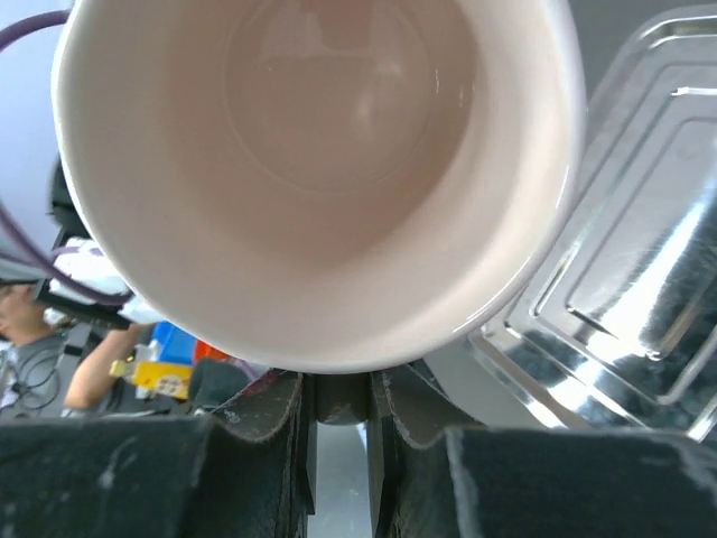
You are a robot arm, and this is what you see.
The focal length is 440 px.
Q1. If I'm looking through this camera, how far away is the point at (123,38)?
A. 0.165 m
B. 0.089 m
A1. B

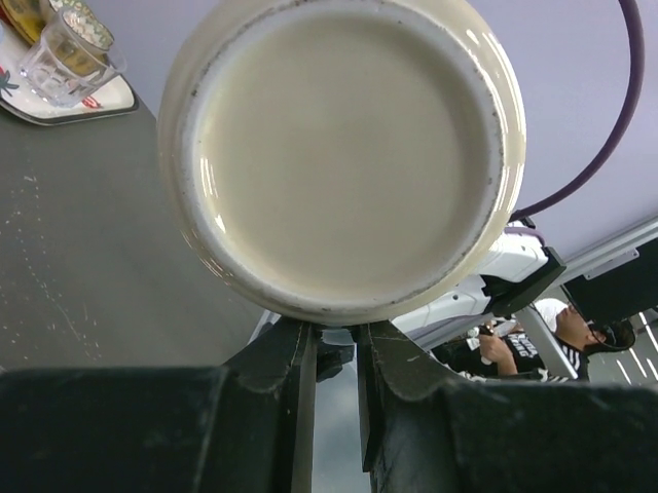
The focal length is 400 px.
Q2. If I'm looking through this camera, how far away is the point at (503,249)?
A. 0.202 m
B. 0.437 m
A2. B

